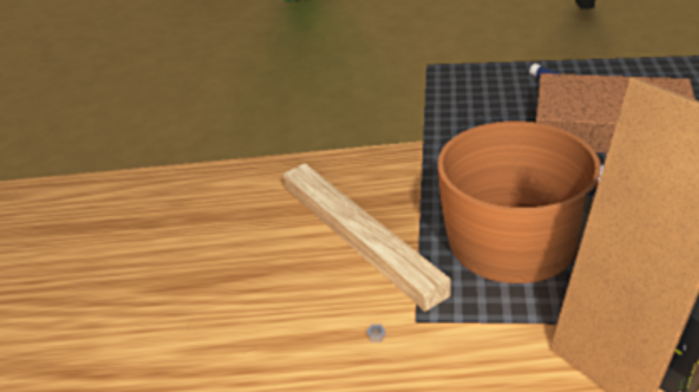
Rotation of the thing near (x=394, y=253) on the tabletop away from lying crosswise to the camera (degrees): 55°
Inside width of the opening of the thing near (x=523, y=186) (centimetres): 12.0 cm
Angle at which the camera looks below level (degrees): 36°
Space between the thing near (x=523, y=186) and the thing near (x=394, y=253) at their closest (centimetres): 2.9 cm
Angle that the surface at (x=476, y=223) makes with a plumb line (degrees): 4°
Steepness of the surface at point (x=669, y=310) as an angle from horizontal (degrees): 79°
